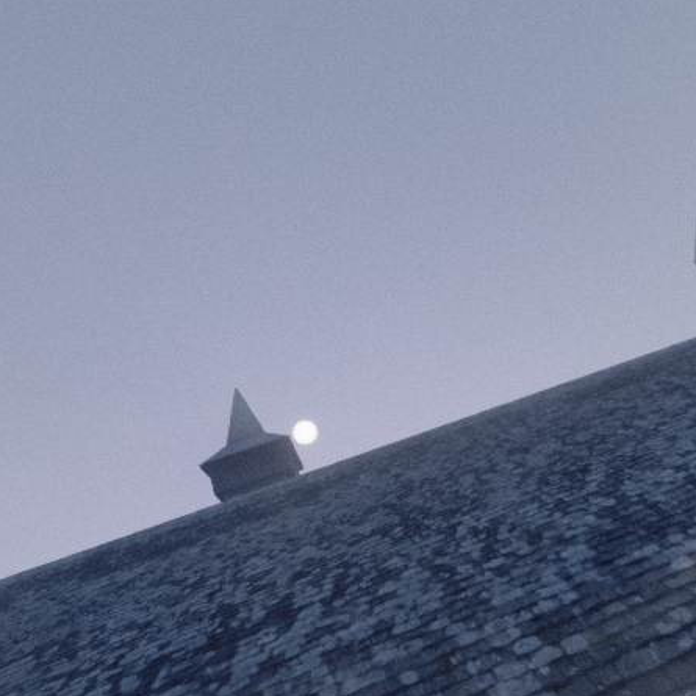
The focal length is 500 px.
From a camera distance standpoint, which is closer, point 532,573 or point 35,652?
point 532,573

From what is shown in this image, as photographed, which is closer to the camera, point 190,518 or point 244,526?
point 244,526

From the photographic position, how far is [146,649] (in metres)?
7.90

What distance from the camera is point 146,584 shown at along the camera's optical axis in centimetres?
1015

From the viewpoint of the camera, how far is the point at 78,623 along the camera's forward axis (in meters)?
9.49

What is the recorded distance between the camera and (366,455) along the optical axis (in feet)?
41.7

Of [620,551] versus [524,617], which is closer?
[524,617]

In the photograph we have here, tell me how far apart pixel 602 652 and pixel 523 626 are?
0.99m

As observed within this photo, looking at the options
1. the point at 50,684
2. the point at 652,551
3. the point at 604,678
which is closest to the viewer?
the point at 604,678

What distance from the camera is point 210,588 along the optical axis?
29.9 feet

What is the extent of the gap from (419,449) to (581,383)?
16.0 feet

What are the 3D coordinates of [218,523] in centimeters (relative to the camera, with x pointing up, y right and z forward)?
(-426, -306, 1190)

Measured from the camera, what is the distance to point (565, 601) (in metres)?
5.94

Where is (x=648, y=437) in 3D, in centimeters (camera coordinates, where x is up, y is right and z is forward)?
(-179, 593, 919)

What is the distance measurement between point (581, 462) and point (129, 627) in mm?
8788

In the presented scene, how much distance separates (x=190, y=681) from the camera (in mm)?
6800

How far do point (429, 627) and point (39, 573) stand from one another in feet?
33.2

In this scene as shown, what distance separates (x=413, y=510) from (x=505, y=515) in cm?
193

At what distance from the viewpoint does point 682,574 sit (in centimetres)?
574

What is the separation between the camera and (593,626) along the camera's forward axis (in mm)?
5433

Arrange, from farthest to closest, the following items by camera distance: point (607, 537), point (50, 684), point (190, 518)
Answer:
point (190, 518) → point (50, 684) → point (607, 537)

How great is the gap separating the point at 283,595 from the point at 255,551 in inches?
79.7

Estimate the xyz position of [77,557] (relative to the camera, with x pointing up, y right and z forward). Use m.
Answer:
(-5.06, -6.36, 12.07)
